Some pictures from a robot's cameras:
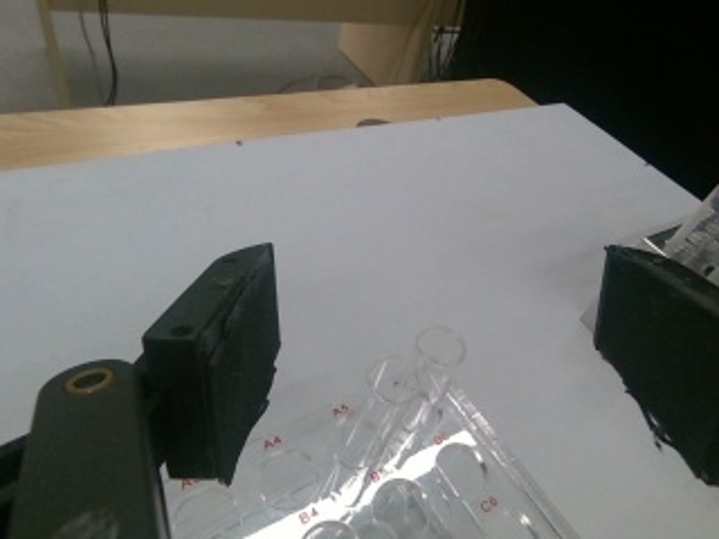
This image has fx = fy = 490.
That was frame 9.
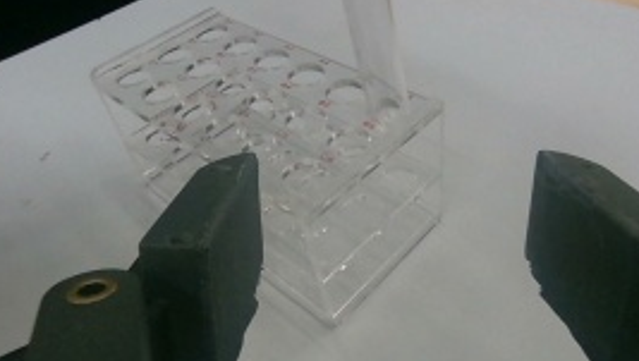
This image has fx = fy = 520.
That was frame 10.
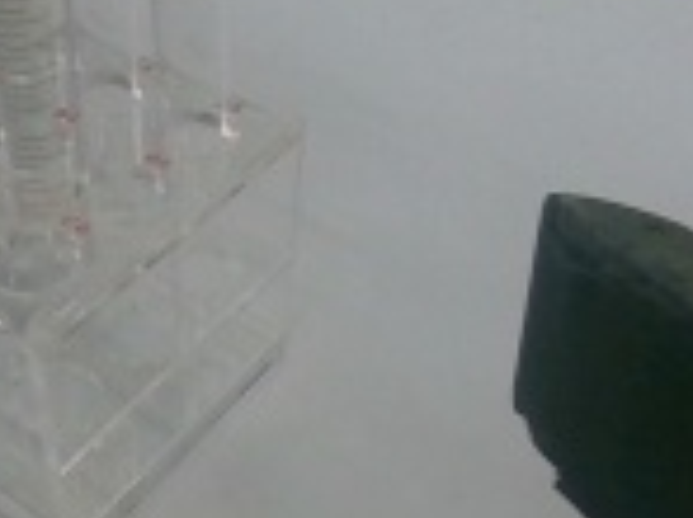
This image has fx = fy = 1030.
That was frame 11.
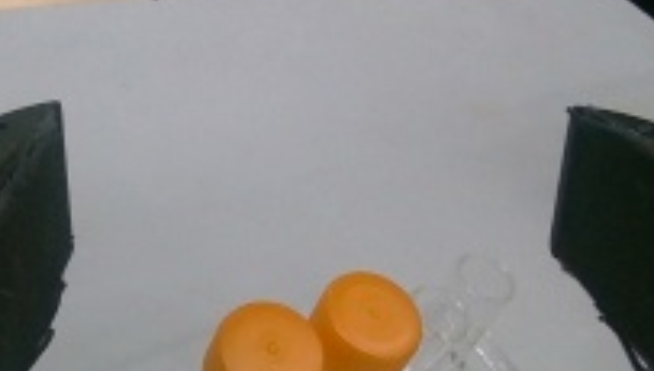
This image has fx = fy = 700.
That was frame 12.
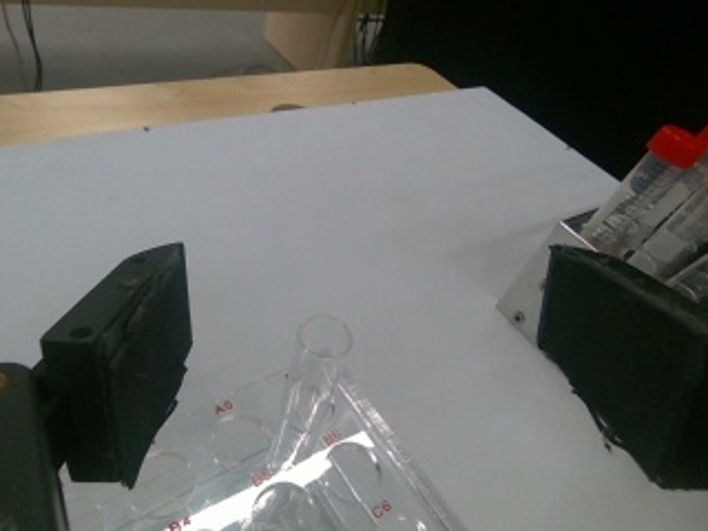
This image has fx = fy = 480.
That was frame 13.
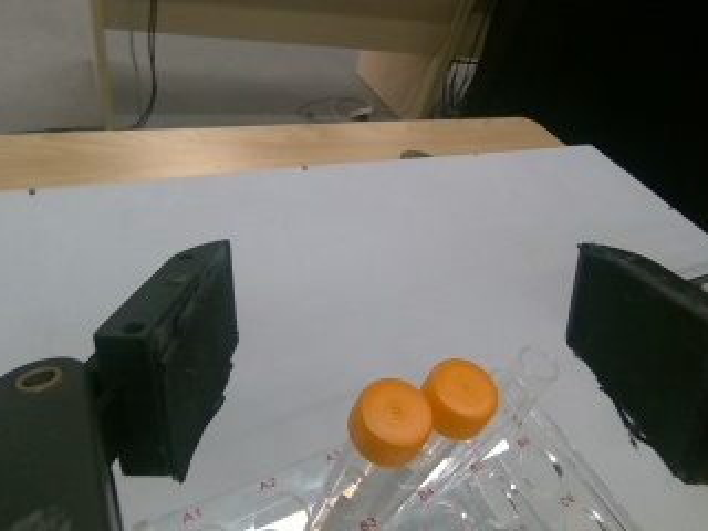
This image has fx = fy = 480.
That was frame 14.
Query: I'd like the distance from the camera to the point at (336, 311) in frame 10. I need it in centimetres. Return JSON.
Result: {"estimate_cm": 22.0}
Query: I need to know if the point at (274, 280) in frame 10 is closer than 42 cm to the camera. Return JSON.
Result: {"estimate": true}
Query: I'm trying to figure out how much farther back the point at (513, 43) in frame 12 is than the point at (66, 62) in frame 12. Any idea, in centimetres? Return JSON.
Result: {"estimate_cm": 15.5}
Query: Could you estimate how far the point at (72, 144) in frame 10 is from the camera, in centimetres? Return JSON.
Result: {"estimate_cm": 34.9}
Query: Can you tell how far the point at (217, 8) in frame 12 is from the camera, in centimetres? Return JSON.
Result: {"estimate_cm": 41.1}
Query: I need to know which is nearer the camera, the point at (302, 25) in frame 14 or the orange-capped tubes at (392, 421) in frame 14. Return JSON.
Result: {"estimate": "orange-capped tubes at (392, 421) in frame 14"}
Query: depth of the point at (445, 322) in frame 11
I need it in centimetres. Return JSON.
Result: {"estimate_cm": 27.6}
